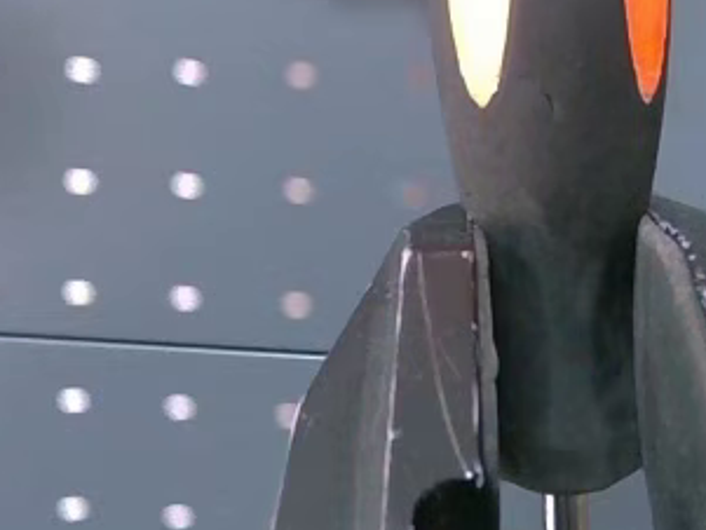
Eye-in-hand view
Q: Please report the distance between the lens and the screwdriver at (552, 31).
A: I'd estimate 81 mm.
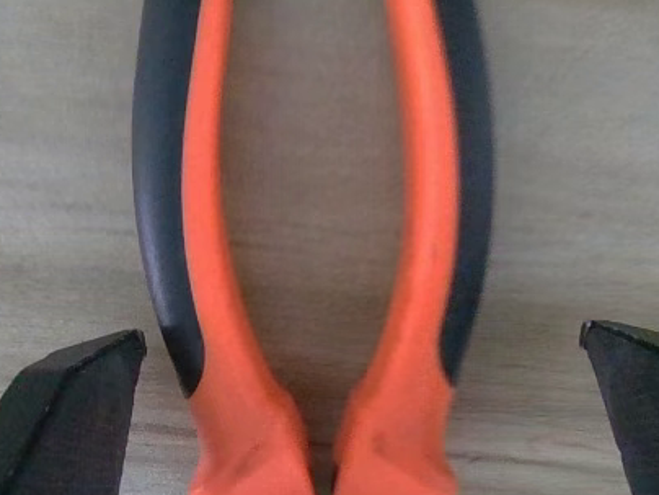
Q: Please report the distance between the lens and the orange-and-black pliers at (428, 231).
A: I'd estimate 96 mm.
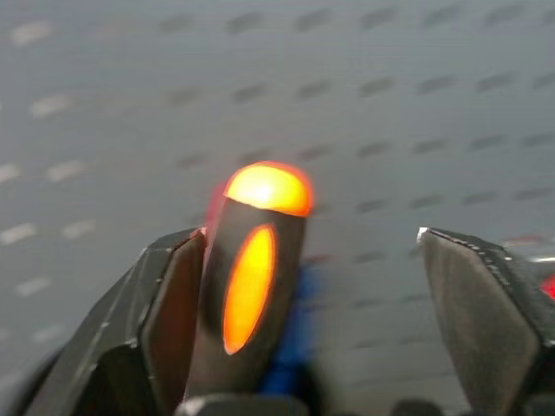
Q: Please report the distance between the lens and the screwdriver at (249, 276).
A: I'd estimate 96 mm.
